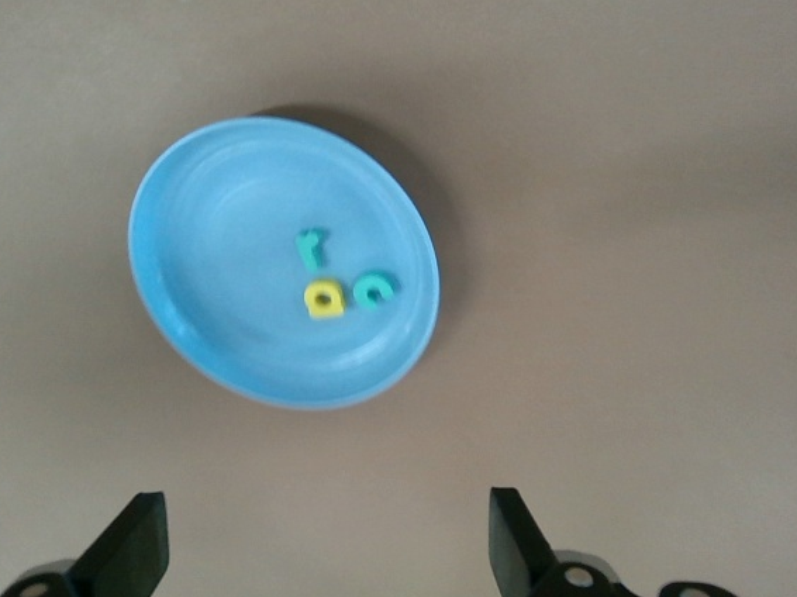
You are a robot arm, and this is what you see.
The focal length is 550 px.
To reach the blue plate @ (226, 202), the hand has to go left.
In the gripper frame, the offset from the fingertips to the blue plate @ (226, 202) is 77 mm left, 105 mm up and 182 mm forward.
